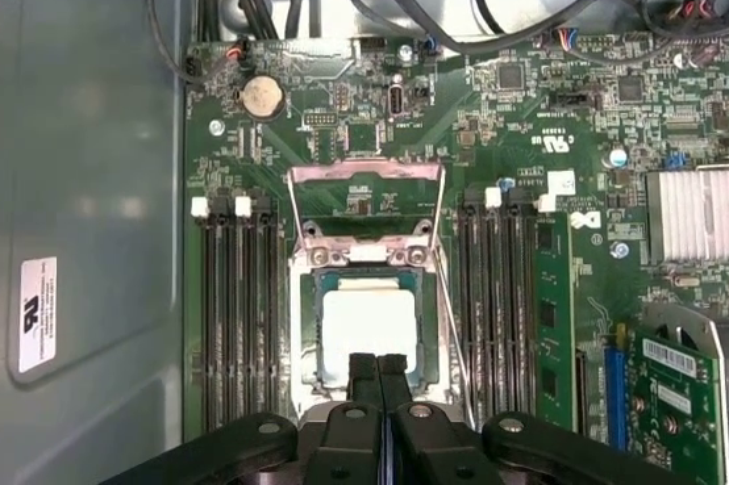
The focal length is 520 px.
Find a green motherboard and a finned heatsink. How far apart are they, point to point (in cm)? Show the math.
Green motherboard: at (542, 149), depth ≈ 25.4 cm
Finned heatsink: at (703, 212), depth ≈ 23.9 cm
Offset across the image ≈ 7.6 cm
Depth offset = 25.4 − 23.9 = 1.5 cm
Distance = √(offset across the image² + depth offset²) = √(7.6² + 1.5²) = 7.7 cm
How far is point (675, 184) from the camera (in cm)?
24.2
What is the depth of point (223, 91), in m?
0.262
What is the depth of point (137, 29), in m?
0.216
